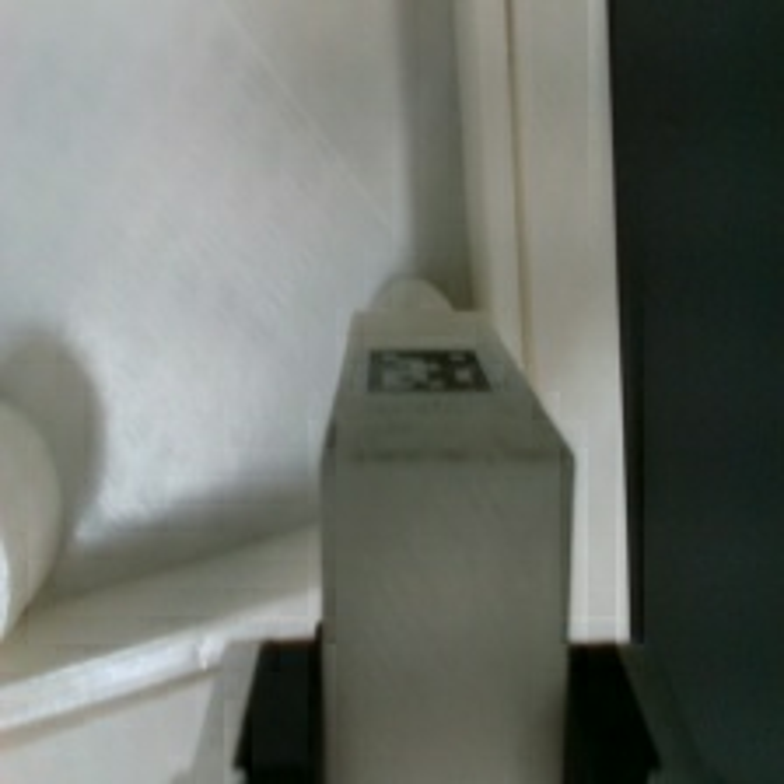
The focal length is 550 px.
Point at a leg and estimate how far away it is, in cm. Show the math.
Pixel: (432, 491)
Endpoints: (323, 532), (568, 532)
Span in the image = 568 - 323 = 245 px
Physical span ≈ 2.9 cm
Depth = focal length × physical span / span in the image = 550 × 2.9 / 245 = 6.5 cm
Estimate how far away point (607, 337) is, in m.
0.130
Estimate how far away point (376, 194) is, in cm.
14.9
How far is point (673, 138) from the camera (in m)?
0.153
